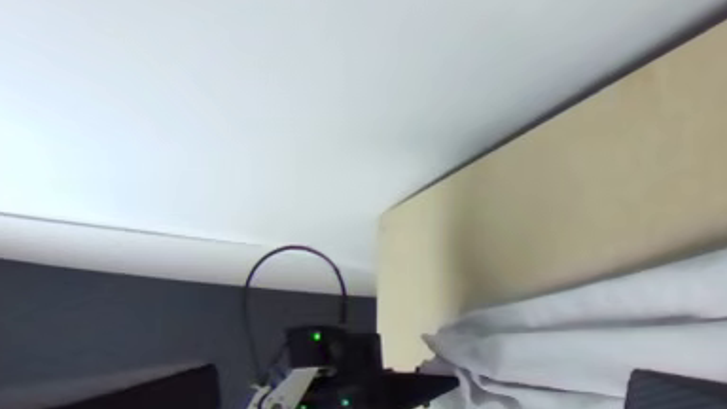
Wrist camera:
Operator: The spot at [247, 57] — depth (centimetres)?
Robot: 61 centimetres
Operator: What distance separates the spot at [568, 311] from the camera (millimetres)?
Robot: 568 millimetres
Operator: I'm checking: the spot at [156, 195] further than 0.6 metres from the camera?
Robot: Yep
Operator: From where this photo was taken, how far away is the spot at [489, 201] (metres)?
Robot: 0.73 metres
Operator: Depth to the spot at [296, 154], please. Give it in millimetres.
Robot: 848 millimetres
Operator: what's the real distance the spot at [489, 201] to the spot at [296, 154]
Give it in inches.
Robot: 10 inches
